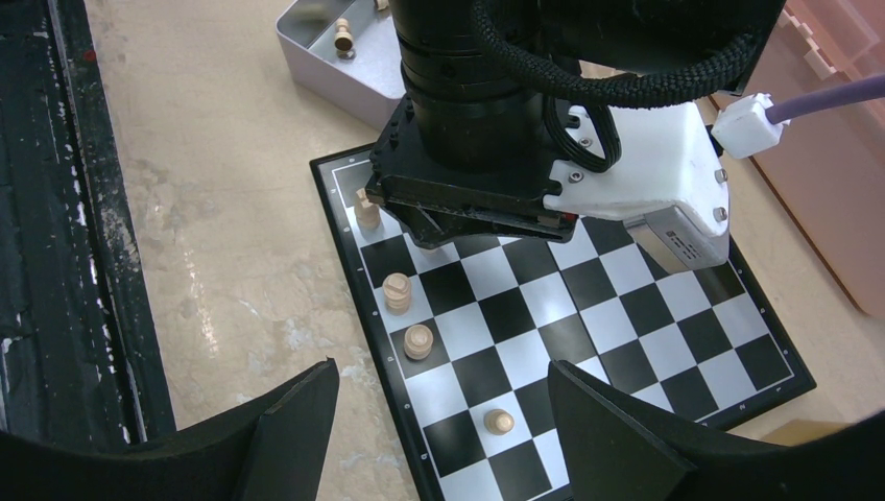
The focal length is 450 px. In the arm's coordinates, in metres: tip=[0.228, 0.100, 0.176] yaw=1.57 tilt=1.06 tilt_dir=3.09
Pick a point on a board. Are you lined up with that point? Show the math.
Board: pixel (524, 303)
Spot straight below the gripper: (422, 387)
Offset right in the picture ~ 0.069 m
Offset up in the picture ~ 0.056 m
Picture right, in the arm's axes = (cos(yaw), sin(yaw)) = (cos(1.57), sin(1.57)) = (0.001, 1.000)
Picture up, in the arm's axes = (-sin(yaw), cos(yaw)) = (-1.000, 0.001)
Move = offset right * picture right + offset up * picture up = 0.069 * (0.001, 1.000) + 0.056 * (-1.000, 0.001) = (-0.056, 0.069) m
Target = tip + move = (0.228, 0.100) + (-0.056, 0.069) = (0.172, 0.169) m
Distance to move = sqrt((-0.056)**2 + 0.069**2) = 0.089 m
Lined up (within 0.02 m)? 0.089 >= 0.02, so no
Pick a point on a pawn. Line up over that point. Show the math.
Pawn: pixel (366, 219)
Spot straight below the gripper: (422, 387)
Offset right in the picture ~ -0.040 m
Offset up in the picture ~ 0.110 m
Picture right, in the arm's axes = (cos(yaw), sin(yaw)) = (cos(1.57), sin(1.57)) = (0.001, 1.000)
Picture up, in the arm's axes = (-sin(yaw), cos(yaw)) = (-1.000, 0.001)
Move = offset right * picture right + offset up * picture up = -0.040 * (0.001, 1.000) + 0.110 * (-1.000, 0.001) = (-0.110, -0.040) m
Target = tip + move = (0.228, 0.100) + (-0.110, -0.040) = (0.118, 0.060) m
Distance to move = sqrt((-0.110)**2 + (-0.040)**2) = 0.117 m
Lined up to begin with (within 0.02 m)? 0.117 >= 0.02, so no
